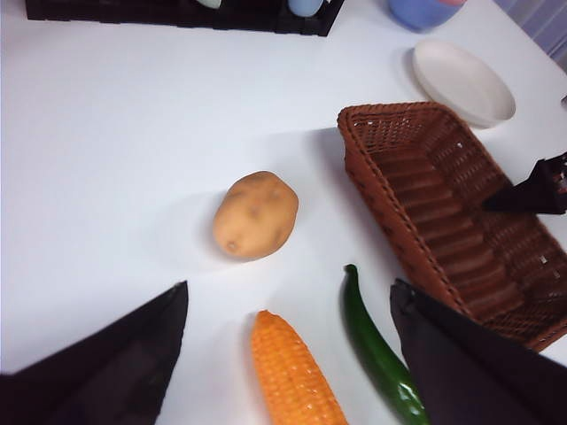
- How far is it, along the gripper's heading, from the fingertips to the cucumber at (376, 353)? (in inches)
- Approx. 6.1 in.
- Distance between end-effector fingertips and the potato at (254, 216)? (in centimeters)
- That's about 19.1 cm.
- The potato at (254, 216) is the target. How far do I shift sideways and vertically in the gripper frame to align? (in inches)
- It's 1.1 in left and 1.7 in down.
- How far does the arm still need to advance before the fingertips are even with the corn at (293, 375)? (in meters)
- It's 0.099 m.
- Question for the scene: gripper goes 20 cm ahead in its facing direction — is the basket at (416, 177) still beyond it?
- Yes
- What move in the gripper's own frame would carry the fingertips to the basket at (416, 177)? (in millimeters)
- The gripper should go 155 mm right, 60 mm down and 363 mm forward.
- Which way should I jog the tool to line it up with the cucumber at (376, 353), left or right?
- That's right.
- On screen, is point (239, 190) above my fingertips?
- Yes.
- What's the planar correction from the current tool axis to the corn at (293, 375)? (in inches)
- The sideways and vertical offset from the gripper's axis to the corn at (293, 375) is 0.1 in right and 4.9 in down.
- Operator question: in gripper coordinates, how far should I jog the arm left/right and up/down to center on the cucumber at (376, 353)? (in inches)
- Shift 2.8 in right and 6.0 in down.
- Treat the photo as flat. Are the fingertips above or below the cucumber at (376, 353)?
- In the photo, the fingertips are above the cucumber at (376, 353).
